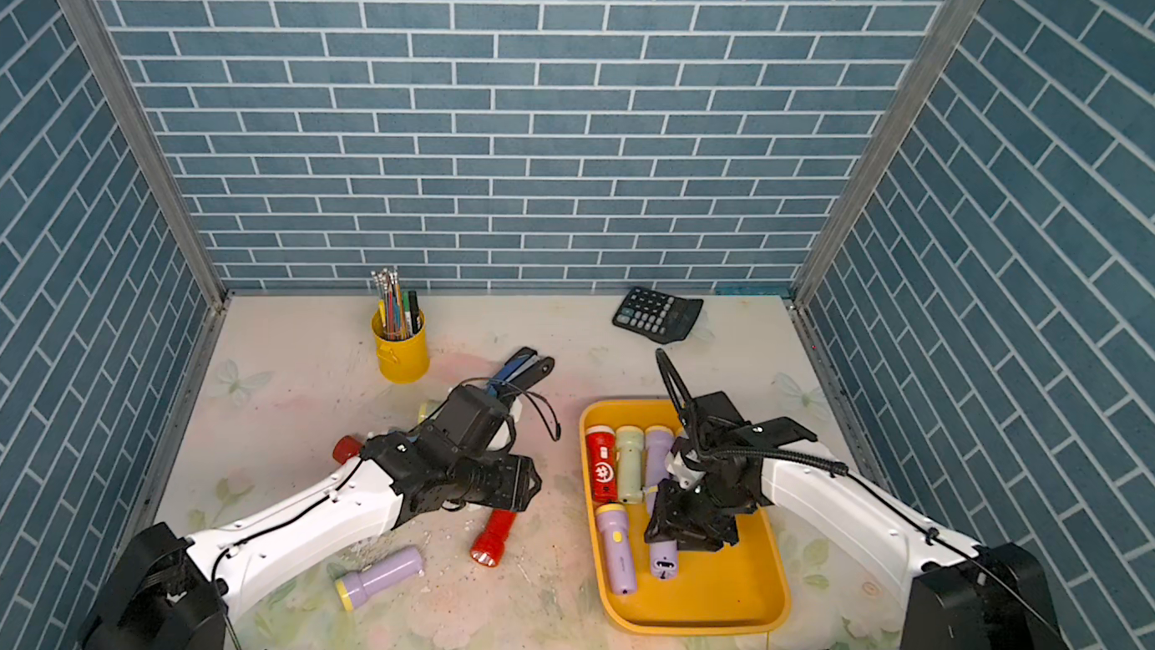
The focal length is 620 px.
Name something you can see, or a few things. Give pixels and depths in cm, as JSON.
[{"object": "red flashlight with white logo", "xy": [600, 442], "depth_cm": 98.7}, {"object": "green flashlight", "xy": [630, 440], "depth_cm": 98.2}, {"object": "yellow pen holder cup", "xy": [405, 362], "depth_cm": 105.3}, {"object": "pens in cup", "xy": [399, 316], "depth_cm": 105.3}, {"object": "black desk calculator", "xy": [661, 318], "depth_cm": 117.5}]
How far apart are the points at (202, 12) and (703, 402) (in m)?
0.864
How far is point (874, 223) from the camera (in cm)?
107.1
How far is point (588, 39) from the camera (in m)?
0.896
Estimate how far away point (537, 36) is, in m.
0.895
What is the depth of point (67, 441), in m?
0.834
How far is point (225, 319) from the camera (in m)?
1.205
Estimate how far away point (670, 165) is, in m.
1.061
